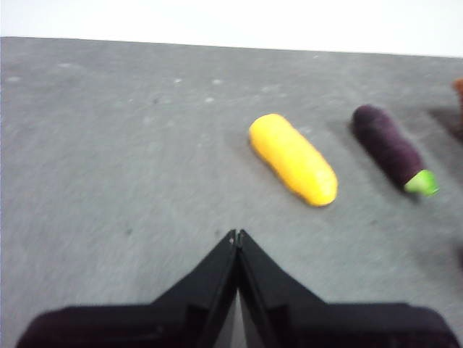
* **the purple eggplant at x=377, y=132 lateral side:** right
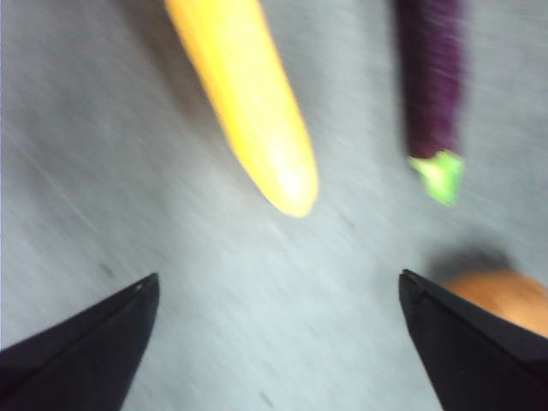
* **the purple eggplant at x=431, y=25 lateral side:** right
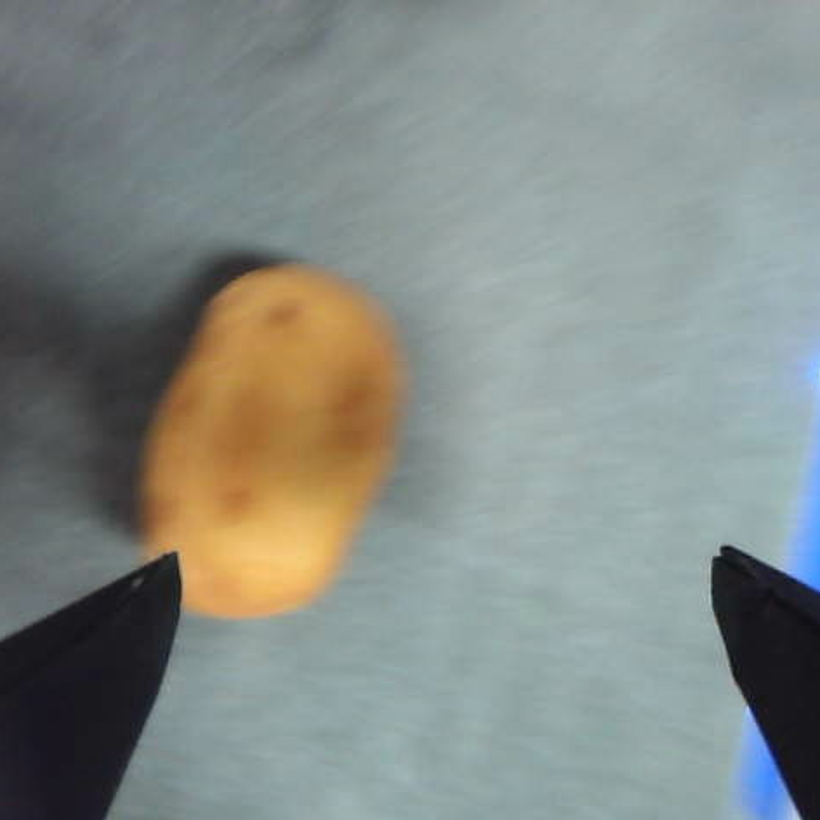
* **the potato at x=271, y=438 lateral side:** left
